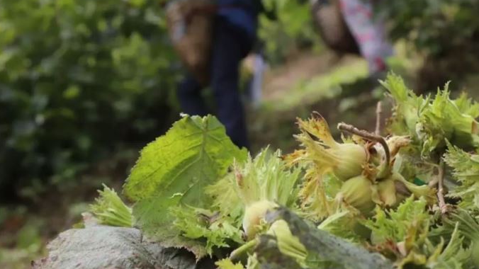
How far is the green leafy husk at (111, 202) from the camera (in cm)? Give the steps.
Endpoints: (98, 189), (130, 227)
Actual span ≈ 4.4 cm
Span in pixels = √((130 - 98)² + (227 - 189)²) = 50 px
Focal length ≈ 640 px
Depth = focal length × actual span / span in pixels = 640 × 4.4 / 50 = 56.3 cm
